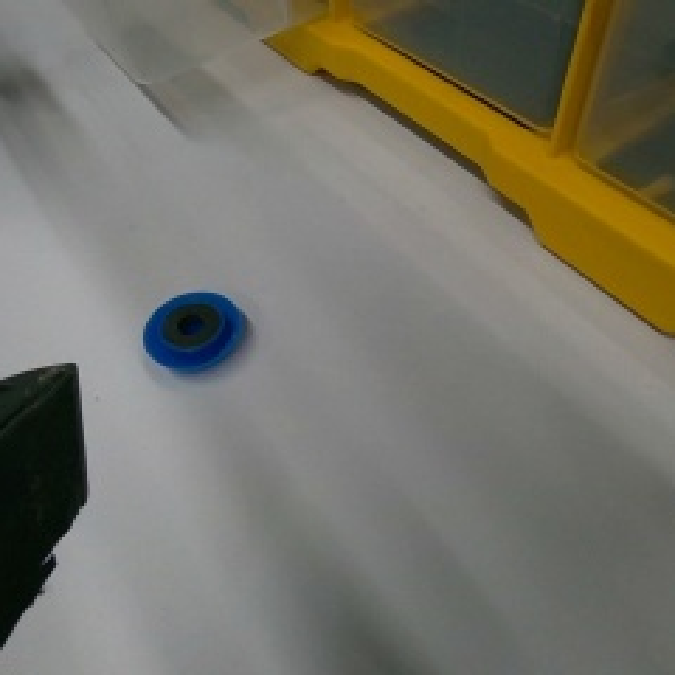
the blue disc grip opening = 30 mm
